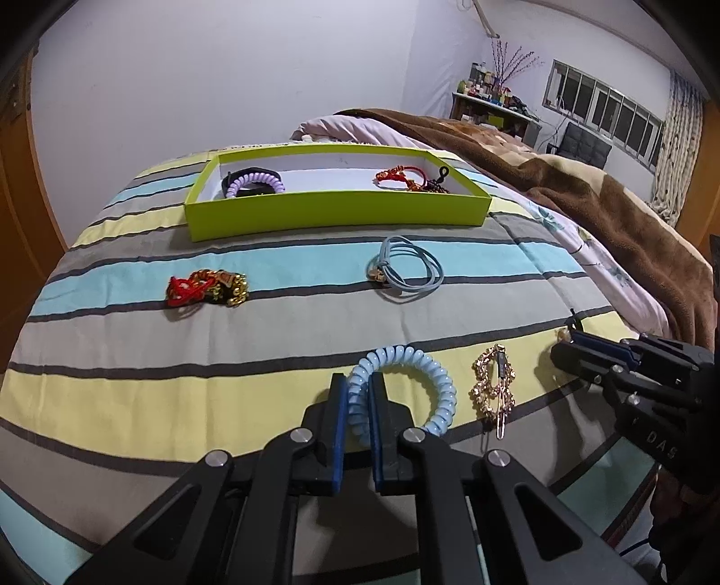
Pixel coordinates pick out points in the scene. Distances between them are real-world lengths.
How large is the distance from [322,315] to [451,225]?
16.7cm

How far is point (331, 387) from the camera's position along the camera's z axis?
4.06 inches

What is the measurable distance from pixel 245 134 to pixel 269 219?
4.004 feet

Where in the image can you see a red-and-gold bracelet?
(207, 288)

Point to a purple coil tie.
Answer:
(254, 178)

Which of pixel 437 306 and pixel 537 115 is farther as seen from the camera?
pixel 537 115

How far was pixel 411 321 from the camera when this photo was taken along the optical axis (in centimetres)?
16.2

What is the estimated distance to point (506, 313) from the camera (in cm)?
17.6

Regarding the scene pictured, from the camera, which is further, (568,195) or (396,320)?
(568,195)

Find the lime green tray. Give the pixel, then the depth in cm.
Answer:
[338, 212], 21.0 cm

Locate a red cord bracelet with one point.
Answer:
(405, 178)

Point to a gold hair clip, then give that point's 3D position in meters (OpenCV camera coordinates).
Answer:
(493, 389), at (0.075, 0.044, 0.133)

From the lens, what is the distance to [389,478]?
0.201 feet

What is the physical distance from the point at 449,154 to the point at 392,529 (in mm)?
546

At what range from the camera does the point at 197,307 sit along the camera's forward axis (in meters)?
0.15

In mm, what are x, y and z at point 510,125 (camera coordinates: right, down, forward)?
(1331, -1577, 1705)

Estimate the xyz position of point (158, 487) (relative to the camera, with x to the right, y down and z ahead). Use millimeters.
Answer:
(-87, 78, 79)

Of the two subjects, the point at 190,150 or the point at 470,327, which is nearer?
the point at 470,327

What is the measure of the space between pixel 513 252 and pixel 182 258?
291 millimetres

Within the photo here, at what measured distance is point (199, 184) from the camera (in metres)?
0.21

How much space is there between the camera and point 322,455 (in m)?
0.07

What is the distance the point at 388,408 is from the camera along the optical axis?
89mm

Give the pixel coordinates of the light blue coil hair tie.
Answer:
(423, 378)
